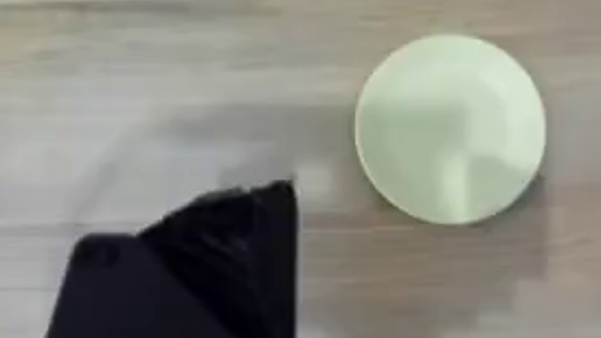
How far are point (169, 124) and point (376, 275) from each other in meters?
0.156

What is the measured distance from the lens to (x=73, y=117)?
1.607ft

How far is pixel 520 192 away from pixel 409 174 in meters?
0.067

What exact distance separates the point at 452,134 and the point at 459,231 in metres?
0.059

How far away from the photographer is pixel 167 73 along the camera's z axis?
0.491 m

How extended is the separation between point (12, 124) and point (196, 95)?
0.376ft

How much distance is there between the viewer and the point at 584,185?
0.489 m

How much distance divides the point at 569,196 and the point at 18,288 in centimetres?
33.9

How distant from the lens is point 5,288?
1.594 ft

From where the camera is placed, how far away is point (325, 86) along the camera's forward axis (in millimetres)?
491

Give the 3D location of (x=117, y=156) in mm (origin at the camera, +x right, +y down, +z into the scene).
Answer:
(-112, -8, 489)

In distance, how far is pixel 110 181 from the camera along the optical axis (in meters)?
0.488

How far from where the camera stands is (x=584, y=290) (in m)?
0.487

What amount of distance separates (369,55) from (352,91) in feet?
0.080

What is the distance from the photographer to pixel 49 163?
0.489 metres

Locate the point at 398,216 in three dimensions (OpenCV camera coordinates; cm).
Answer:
(6.0, 2.9, 48.8)

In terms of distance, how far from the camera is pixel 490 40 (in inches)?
19.40

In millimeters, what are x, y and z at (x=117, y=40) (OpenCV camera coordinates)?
(-113, -80, 492)
